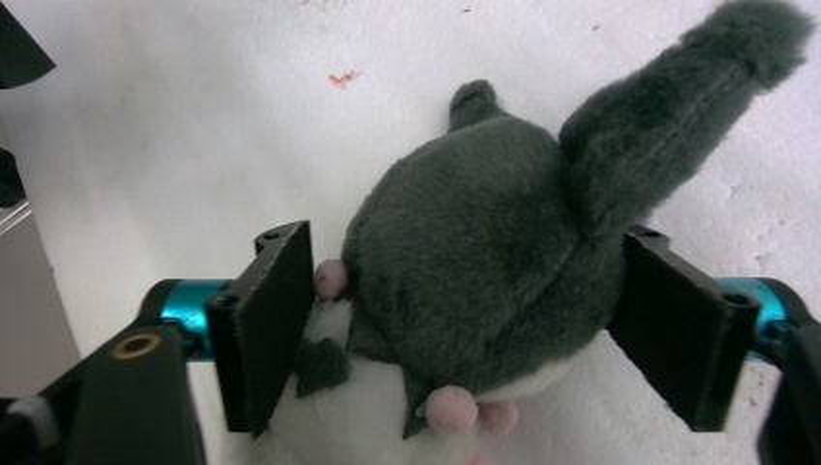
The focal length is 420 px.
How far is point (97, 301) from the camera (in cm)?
16.7
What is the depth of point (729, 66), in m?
0.065
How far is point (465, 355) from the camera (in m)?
0.074
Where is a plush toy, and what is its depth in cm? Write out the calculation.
Pixel: (469, 291)
Edges: (420, 148), (618, 295)
Span in pixels = sqrt((618 - 420)**2 + (295 - 148)**2) = 247 px
Physical span ~ 4.6 cm
Depth = focal length * physical span / span in pixels = 420 * 4.6 / 247 = 7.8 cm
